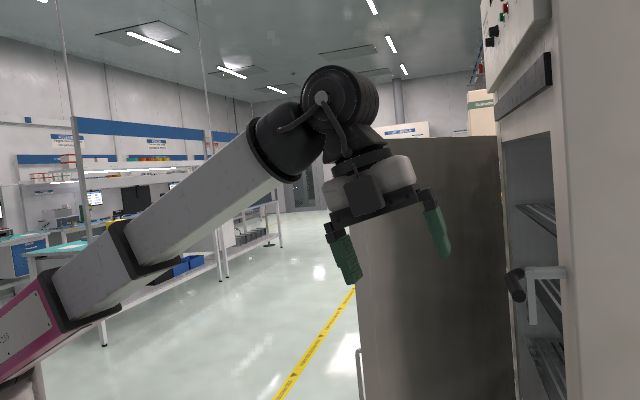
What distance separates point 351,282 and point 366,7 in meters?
6.491

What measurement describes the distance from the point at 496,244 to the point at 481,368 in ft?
1.436

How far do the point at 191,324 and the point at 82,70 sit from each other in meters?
5.396

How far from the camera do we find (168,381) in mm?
2839

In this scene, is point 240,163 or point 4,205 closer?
point 240,163

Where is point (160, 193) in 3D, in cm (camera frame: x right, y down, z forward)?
(-322.2, -13.1, 898.0)

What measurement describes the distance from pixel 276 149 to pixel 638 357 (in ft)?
2.355

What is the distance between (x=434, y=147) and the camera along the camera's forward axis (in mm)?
1282

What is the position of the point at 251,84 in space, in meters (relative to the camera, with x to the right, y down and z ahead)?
(-1.669, -2.814, 10.829)

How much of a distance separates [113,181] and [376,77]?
891.9cm

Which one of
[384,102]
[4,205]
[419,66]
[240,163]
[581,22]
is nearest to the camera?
[240,163]

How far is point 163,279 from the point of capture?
4573 mm

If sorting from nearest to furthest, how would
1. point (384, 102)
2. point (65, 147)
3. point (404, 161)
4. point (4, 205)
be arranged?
point (404, 161), point (4, 205), point (65, 147), point (384, 102)

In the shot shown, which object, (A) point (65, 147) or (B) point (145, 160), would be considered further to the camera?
(A) point (65, 147)

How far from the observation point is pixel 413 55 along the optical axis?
9513 mm

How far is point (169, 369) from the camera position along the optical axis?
3.021 m

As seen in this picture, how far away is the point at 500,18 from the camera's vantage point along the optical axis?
109.6 cm

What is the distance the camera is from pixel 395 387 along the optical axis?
3.575 ft

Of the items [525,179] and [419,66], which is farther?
[419,66]

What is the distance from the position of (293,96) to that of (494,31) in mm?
12318

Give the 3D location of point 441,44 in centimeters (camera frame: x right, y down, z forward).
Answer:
(241.0, -308.4, 881.7)

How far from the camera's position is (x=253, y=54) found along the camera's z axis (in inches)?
321.07

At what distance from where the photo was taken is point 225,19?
20.369 feet
